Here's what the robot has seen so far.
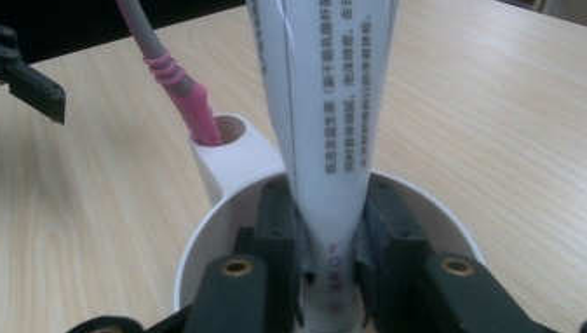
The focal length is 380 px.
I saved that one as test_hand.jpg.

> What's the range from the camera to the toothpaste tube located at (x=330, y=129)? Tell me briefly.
About 72 millimeters.
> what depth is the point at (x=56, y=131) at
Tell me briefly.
Estimated at 324 millimeters.
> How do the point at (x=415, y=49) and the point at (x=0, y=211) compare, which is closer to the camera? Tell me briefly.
The point at (x=0, y=211).
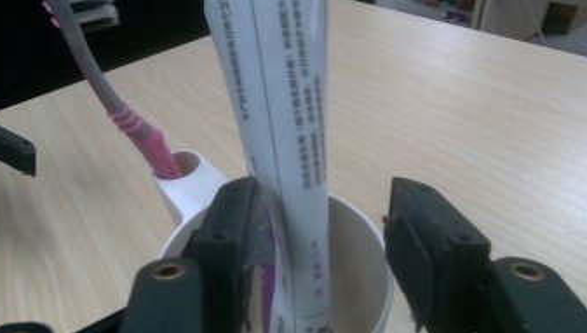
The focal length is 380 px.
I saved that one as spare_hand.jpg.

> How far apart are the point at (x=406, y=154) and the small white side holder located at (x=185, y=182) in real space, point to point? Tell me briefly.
approx 206 millimeters
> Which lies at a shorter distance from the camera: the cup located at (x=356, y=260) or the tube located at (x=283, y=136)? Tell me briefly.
The tube is closest.
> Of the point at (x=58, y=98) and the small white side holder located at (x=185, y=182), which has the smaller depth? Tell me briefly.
Going with the small white side holder located at (x=185, y=182).
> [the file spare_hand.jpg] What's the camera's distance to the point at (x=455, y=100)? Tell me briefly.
About 361 millimeters from the camera.
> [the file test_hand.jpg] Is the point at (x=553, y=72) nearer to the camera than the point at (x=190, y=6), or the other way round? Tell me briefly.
Closer: the point at (x=553, y=72)
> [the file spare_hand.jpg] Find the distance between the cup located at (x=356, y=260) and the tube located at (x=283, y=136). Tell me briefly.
I'd say 61 millimeters.
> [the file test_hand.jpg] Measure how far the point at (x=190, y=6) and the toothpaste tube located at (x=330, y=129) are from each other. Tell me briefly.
I get 692 millimeters.
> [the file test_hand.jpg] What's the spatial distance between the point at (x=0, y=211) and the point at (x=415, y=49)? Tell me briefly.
That's roughly 382 millimeters.
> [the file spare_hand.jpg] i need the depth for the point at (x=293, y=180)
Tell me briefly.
107 millimeters, roughly.
